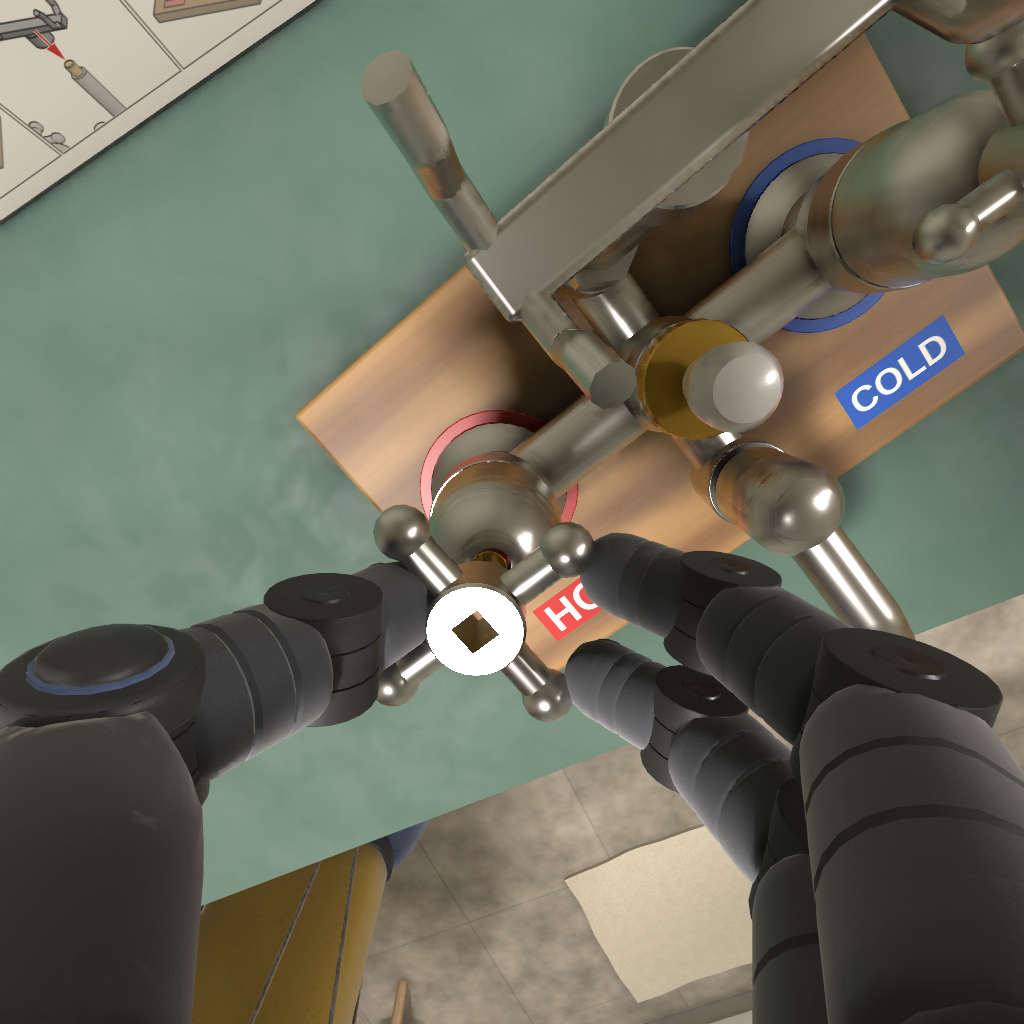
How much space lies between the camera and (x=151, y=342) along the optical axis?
29.1 centimetres

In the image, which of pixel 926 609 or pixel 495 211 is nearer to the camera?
pixel 495 211

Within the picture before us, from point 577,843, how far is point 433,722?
1.26 meters

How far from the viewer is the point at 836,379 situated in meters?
0.27

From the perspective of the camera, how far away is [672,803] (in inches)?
53.46

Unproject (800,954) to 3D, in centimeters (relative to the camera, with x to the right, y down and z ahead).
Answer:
(3.8, 5.8, 7.5)

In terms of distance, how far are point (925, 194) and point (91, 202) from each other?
0.34 meters

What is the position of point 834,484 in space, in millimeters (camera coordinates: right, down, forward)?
(108, -9, 192)

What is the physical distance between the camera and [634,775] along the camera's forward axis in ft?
4.39

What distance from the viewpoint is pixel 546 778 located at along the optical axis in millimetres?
1341

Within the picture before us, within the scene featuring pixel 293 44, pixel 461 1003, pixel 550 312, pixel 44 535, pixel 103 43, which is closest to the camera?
pixel 550 312

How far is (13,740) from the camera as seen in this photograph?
7.0cm

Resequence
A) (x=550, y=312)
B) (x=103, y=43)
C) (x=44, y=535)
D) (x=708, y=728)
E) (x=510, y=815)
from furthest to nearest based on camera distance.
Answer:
(x=510, y=815)
(x=44, y=535)
(x=103, y=43)
(x=708, y=728)
(x=550, y=312)

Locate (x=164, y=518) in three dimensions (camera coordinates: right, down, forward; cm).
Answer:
(-19.1, 0.4, 31.6)

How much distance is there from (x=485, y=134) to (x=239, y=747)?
0.27 meters

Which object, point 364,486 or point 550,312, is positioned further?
point 364,486

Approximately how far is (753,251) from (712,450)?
0.09 m

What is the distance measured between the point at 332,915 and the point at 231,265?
1060mm

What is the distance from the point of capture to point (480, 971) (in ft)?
4.95

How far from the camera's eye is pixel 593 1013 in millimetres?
1546

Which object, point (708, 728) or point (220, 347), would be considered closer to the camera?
point (708, 728)

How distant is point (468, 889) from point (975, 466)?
5.004 feet

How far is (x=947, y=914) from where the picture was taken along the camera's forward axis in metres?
0.05
